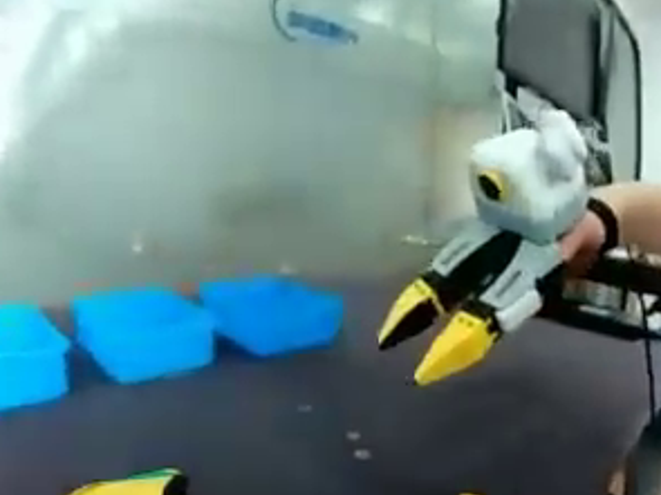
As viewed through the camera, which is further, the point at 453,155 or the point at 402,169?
the point at 453,155

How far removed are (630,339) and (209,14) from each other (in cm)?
89.3

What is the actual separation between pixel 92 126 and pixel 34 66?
0.140 metres

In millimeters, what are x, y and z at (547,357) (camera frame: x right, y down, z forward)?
(278, 136, 550)

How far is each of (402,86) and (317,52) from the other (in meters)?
0.284

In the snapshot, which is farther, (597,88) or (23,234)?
(597,88)

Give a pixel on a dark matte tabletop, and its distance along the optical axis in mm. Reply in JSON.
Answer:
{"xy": [263, 435], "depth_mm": 346}

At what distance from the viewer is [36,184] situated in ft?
2.011

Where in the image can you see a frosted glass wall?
(151, 52)

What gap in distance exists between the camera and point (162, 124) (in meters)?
0.741

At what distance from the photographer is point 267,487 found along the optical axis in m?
0.280

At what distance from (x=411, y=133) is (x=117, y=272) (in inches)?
31.05

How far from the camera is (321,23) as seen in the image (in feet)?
3.062

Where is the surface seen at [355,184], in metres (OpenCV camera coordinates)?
(0.056, -0.143, 1.072)

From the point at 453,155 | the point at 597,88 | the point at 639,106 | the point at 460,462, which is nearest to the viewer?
the point at 460,462

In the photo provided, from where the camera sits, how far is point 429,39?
1187mm

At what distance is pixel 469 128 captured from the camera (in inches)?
54.13

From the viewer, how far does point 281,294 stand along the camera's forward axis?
653mm

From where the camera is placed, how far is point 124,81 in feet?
2.238
